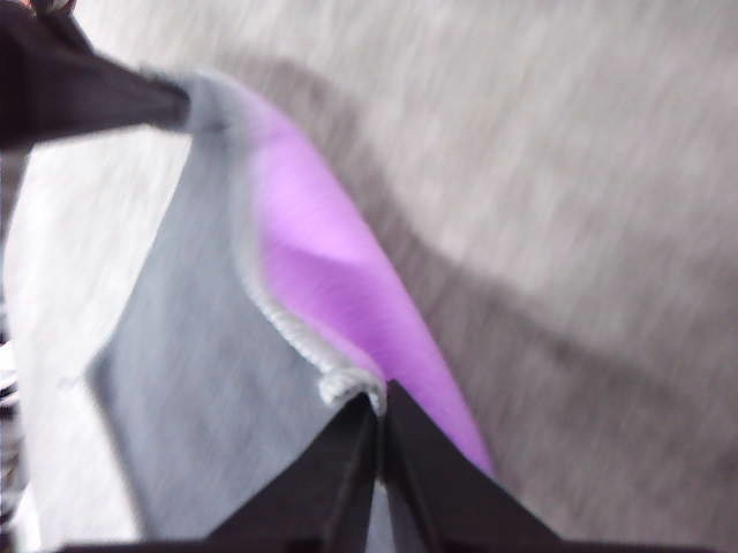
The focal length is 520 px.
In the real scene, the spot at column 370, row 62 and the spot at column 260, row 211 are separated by 6.7 cm, point to point.
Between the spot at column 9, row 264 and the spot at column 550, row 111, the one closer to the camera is the spot at column 550, row 111.
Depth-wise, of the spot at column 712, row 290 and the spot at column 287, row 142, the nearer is the spot at column 712, row 290.
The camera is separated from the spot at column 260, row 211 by 19.2 cm.
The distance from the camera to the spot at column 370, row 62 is 19.0 cm.
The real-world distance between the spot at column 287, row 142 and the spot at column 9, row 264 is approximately 55.5 cm.
